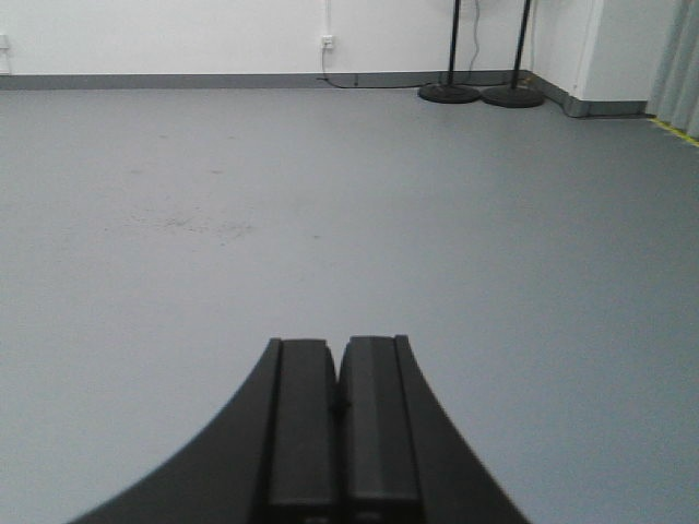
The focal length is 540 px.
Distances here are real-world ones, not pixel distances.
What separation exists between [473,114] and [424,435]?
3266 mm

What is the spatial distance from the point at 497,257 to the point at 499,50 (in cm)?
228.4

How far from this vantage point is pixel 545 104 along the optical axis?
334.5 centimetres

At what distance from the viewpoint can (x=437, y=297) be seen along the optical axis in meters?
1.624

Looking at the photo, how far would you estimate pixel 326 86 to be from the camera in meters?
3.668

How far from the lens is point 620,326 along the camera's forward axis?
1515 millimetres

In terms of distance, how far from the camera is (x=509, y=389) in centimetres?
130.7

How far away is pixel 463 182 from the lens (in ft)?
7.681

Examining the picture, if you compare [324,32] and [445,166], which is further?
[324,32]

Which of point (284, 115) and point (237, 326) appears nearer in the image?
point (237, 326)

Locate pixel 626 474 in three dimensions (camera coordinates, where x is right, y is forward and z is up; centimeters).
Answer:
(59.0, 110.9, -48.3)

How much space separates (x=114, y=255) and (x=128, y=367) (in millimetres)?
563

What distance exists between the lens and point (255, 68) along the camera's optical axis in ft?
11.783

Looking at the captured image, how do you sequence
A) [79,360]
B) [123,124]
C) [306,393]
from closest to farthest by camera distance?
[306,393]
[79,360]
[123,124]

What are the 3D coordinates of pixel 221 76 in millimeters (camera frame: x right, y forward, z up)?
(-768, 3593, 1070)

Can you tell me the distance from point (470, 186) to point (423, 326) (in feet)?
3.276

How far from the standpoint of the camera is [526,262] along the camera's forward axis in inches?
70.74

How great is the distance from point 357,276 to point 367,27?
7.688 ft

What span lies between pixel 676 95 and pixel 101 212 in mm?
2917

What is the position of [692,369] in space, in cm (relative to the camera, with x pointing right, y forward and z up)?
(90.0, 137.3, -33.3)

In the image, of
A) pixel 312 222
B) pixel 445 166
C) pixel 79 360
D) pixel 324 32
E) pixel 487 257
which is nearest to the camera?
pixel 79 360

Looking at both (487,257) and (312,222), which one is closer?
(487,257)

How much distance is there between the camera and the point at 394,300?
1605mm
